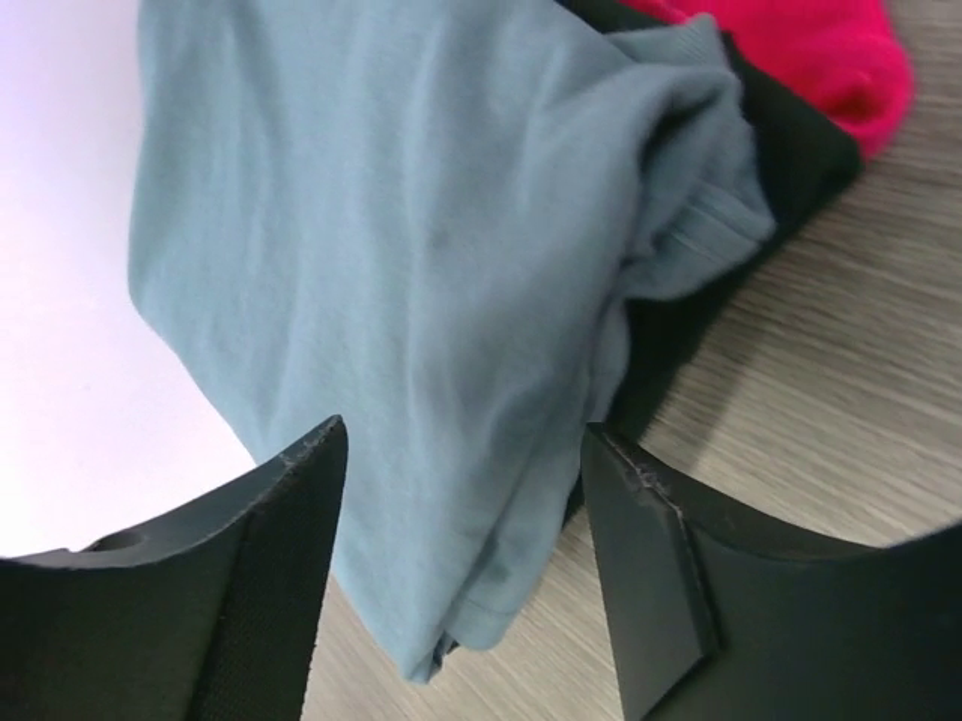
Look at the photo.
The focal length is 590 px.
Q: Current distance from fingertips to the red cloth at x=836, y=51?
A) 4 centimetres
B) 7 centimetres
C) 12 centimetres
D) 22 centimetres
A: C
